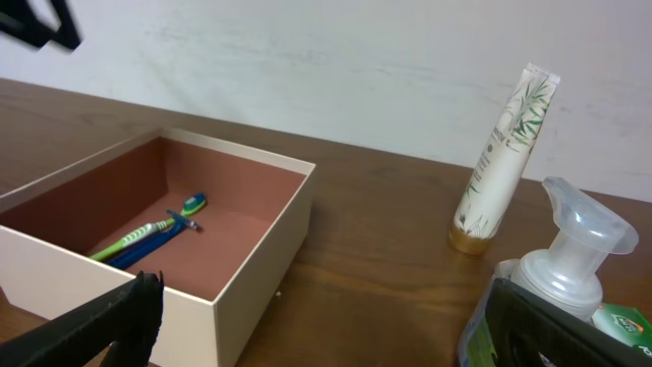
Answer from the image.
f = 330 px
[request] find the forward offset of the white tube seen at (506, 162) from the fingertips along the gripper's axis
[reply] About 22.8 centimetres.
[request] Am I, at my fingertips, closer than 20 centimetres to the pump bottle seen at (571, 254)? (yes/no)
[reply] Yes.
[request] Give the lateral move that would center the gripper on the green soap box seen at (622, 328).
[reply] Right by 26.1 centimetres.
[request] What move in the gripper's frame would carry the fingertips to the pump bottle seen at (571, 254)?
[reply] Right by 13.4 centimetres, down by 3.8 centimetres, forward by 7.4 centimetres.
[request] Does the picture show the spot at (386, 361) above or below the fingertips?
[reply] Below.
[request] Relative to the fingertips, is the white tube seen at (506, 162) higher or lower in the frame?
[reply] Higher.
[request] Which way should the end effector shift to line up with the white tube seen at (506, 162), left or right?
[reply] Right.
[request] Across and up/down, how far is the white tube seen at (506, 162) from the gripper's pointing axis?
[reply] Right by 17.7 centimetres, down by 4.4 centimetres.
